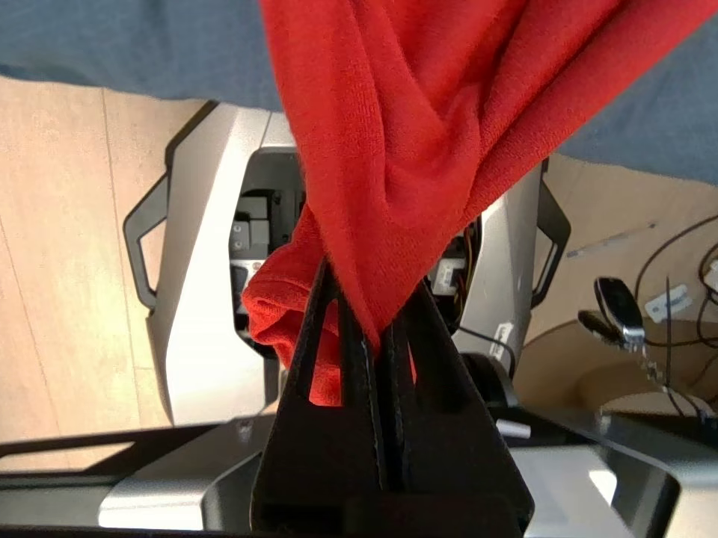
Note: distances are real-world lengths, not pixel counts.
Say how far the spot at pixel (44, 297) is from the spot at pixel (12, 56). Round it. 0.85 meters.
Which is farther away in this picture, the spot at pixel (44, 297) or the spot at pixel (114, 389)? The spot at pixel (114, 389).
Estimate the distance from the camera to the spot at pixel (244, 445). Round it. 0.28 meters.
